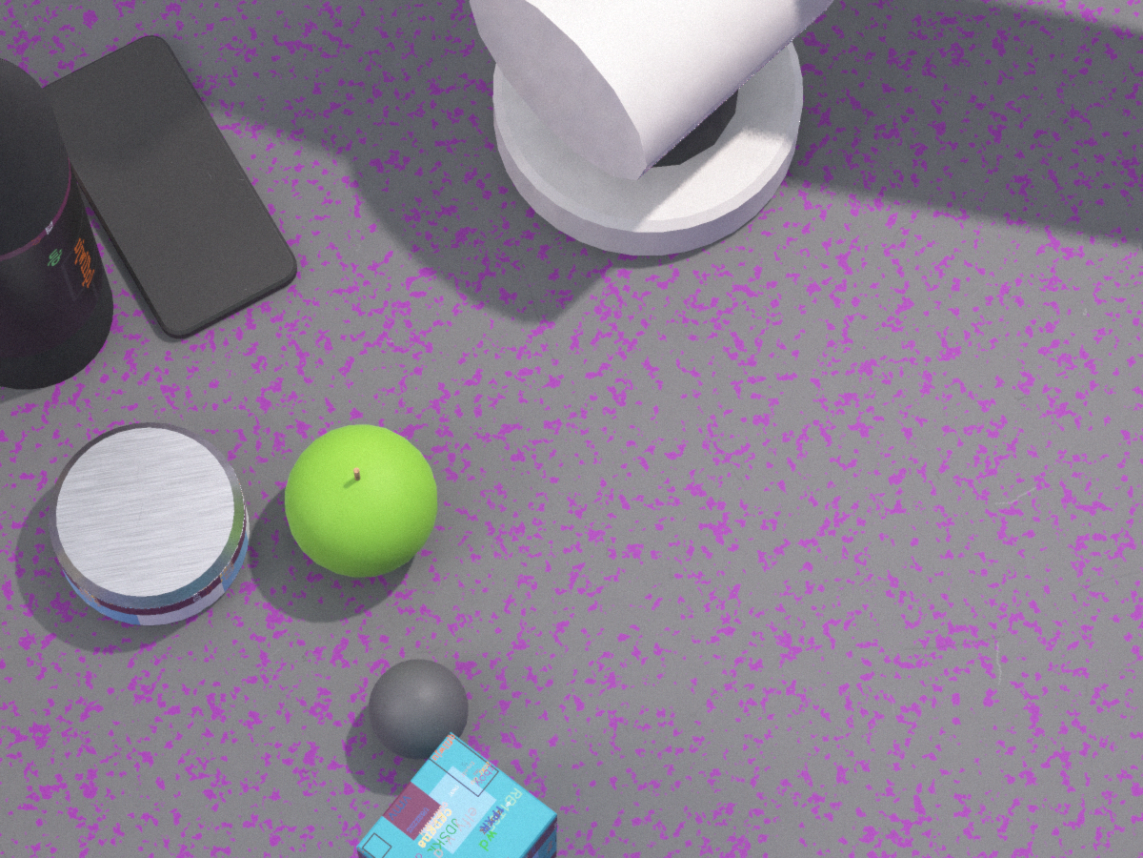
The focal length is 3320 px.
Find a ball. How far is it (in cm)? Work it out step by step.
Pixel: (417, 707)
Edges: (376, 734), (459, 680)
Size in pixels = √((459 - 376)² + (734 - 680)²) = 99 px
Physical size ≈ 4.2 cm
Distance from the camera = focal length × physical size / size in pixels = 3320 × 4.2 / 99 = 140.8 cm
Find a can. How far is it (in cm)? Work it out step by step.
Pixel: (149, 523)
Edges: (124, 426), (172, 622)
Size in pixels = √((172 - 124)² + (622 - 426)²) = 202 px
Physical size ≈ 8.8 cm
Distance from the camera = focal length × physical size / size in pixels = 3320 × 8.8 / 202 = 144.6 cm
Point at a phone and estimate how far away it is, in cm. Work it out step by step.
Pixel: (169, 188)
Edges: (100, 223), (230, 148)
Size in pixels = √((230 - 100)² + (223 - 148)²) = 150 px
Physical size ≈ 6.9 cm
Distance from the camera = focal length × physical size / size in pixels = 3320 × 6.9 / 150 = 152.7 cm
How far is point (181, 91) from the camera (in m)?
1.534
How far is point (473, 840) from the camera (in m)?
1.341
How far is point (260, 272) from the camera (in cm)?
150.3
